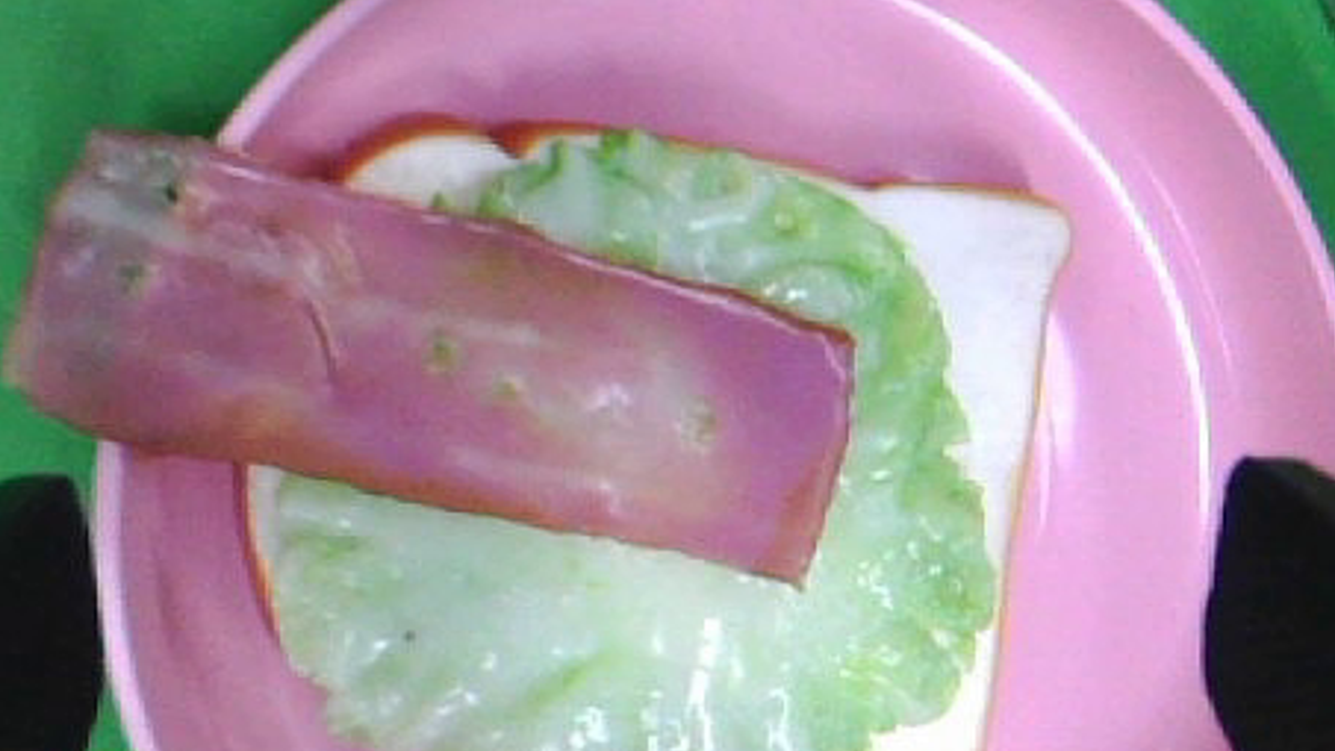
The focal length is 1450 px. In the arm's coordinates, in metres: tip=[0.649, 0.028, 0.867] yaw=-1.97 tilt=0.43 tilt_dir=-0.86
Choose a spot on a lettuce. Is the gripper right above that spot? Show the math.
Lettuce: pixel (658, 678)
Going straight down, the gripper lands at: (502, 408)
Offset right in the picture ≈ 0.026 m
Offset up in the picture ≈ -0.044 m
Picture right, in the arm's axes = (cos(yaw), sin(yaw)) = (cos(-1.97), sin(-1.97)) = (-0.389, -0.921)
Picture up, in the arm's axes = (-sin(yaw), cos(yaw)) = (0.921, -0.389)
Move = offset right · picture right + offset up · picture up = 0.026 · (-0.389, -0.921) + (-0.044) · (0.921, -0.389) = (-0.051, -0.007) m
Goal = tip + move = (0.649, 0.028) + (-0.051, -0.007) = (0.598, 0.021) m
Length of the move = √((-0.051)² + (-0.007)²) = 0.051 m
Lined up (within 0.02 m)? 0.051 ≥ 0.02, so no
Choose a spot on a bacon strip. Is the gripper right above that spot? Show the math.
Bacon strip: pixel (437, 357)
Going straight down, the gripper lands at: (502, 408)
Offset right in the picture ≈ -0.010 m
Offset up in the picture ≈ 0.008 m
Picture right, in the arm's axes = (cos(yaw), sin(yaw)) = (cos(-1.97), sin(-1.97)) = (-0.389, -0.921)
Picture up, in the arm's axes = (-sin(yaw), cos(yaw)) = (0.921, -0.389)
Move = offset right · picture right + offset up · picture up = -0.010 · (-0.389, -0.921) + 0.008 · (0.921, -0.389) = (0.011, 0.006) m
Goal = tip + move = (0.649, 0.028) + (0.011, 0.006) = (0.660, 0.034) m
Length of the move = √(0.011² + 0.006²) = 0.013 m
Lined up (within 0.02 m)? 0.013 < 0.02, so yes
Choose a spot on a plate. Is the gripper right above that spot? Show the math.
Plate: pixel (1159, 166)
Going straight down, the gripper lands at: (502, 408)
Offset right in the picture ≈ 0.119 m
Offset up in the picture ≈ 0.040 m
Picture right, in the arm's axes = (cos(yaw), sin(yaw)) = (cos(-1.97), sin(-1.97)) = (-0.389, -0.921)
Picture up, in the arm's axes = (-sin(yaw), cos(yaw)) = (0.921, -0.389)
Move = offset right · picture right + offset up · picture up = 0.119 · (-0.389, -0.921) + 0.040 · (0.921, -0.389) = (-0.009, -0.125) m
Goal = tip + move = (0.649, 0.028) + (-0.009, -0.125) = (0.640, -0.097) m
Length of the move = √((-0.009)² + (-0.125)²) = 0.125 m
Lined up (within 0.02 m)? 0.125 ≥ 0.02, so no
